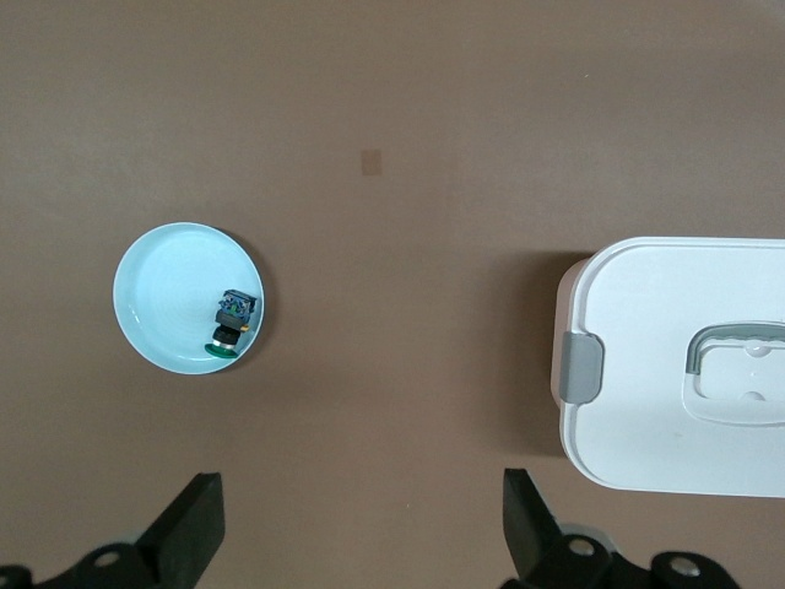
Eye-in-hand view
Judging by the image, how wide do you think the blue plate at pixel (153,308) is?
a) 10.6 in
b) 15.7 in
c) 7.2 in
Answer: c)
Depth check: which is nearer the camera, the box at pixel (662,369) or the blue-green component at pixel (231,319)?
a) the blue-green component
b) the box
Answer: b)
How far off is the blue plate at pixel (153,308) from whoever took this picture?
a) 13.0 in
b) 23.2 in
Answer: b)
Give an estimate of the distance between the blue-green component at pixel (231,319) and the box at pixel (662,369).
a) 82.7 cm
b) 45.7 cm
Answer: b)
